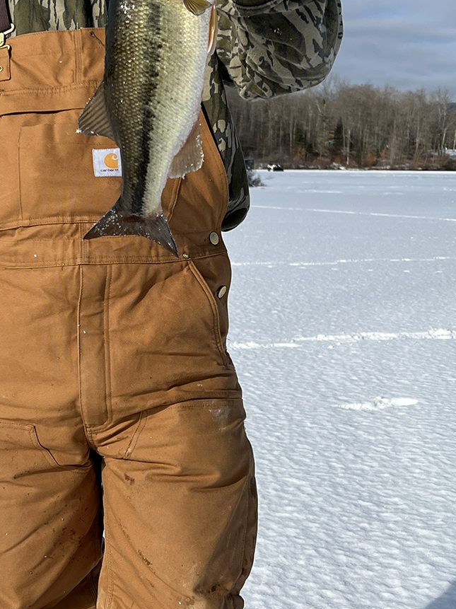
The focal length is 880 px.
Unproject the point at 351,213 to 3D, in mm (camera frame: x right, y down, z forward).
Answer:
(2522, -1892, 18569)

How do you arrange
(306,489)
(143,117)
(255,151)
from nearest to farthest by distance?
1. (143,117)
2. (306,489)
3. (255,151)

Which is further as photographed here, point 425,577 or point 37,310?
point 425,577

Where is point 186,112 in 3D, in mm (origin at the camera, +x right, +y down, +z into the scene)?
(-67, -310, 1407)

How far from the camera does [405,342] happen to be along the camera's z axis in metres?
6.51

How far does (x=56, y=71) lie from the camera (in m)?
1.72

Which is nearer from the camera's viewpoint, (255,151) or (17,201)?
(17,201)

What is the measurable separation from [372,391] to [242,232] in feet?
31.2

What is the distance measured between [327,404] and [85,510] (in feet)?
10.7

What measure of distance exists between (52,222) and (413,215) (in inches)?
678

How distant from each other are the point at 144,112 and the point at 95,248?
329 mm

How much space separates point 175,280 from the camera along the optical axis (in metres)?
1.68

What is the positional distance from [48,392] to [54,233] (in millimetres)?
301

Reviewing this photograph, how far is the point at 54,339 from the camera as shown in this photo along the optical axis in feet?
5.39

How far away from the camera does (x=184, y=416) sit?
1653 mm

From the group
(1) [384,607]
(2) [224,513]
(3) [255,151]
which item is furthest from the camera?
(3) [255,151]

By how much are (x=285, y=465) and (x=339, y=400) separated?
1.06 m

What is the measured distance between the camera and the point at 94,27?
178 centimetres

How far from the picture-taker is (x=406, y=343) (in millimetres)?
6484

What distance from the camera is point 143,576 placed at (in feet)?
5.51

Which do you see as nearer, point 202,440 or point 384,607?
point 202,440

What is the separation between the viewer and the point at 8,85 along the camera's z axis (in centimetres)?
174

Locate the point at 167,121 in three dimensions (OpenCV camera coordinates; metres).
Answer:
(-0.10, -0.30, 1.41)
